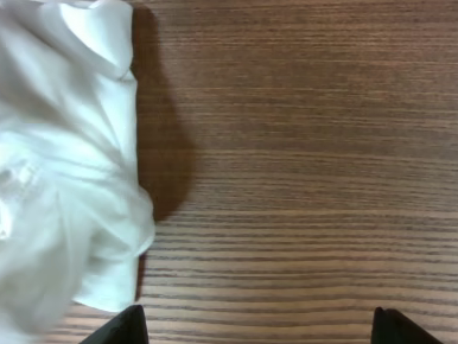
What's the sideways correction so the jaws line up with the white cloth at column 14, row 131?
11.3 centimeters to the left, roughly.
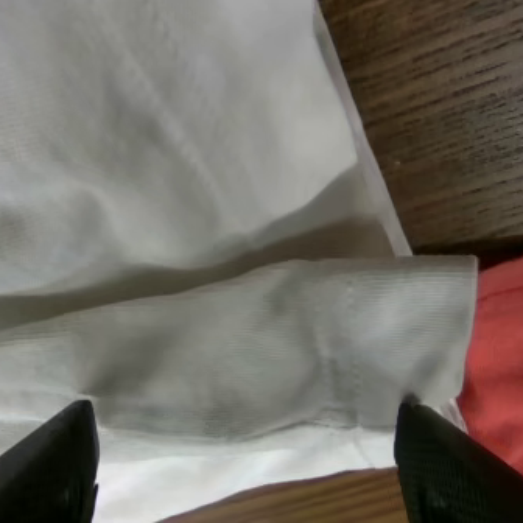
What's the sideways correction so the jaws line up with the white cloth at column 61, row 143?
3.1 centimeters to the left, roughly.
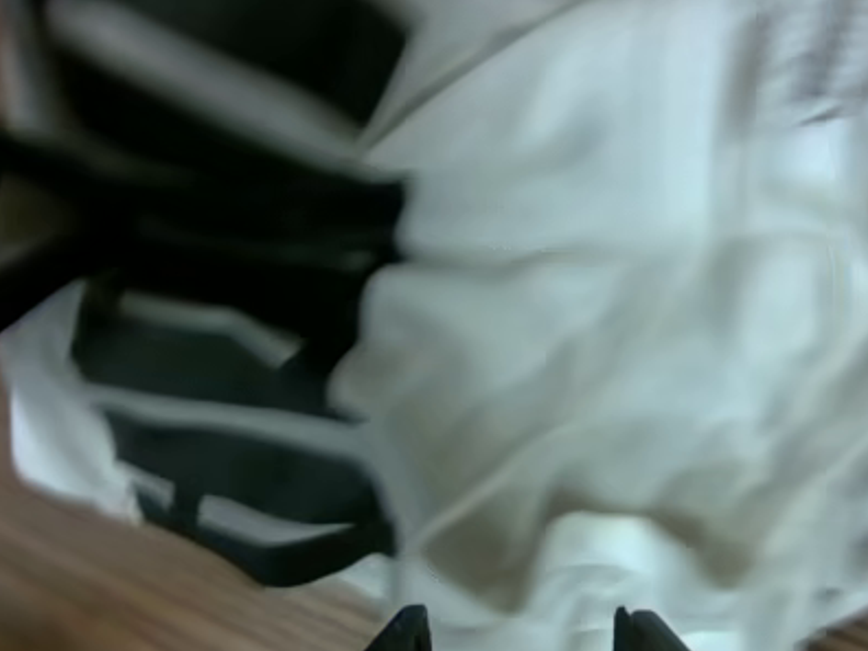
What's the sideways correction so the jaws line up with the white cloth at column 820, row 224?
5.9 centimeters to the right, roughly.
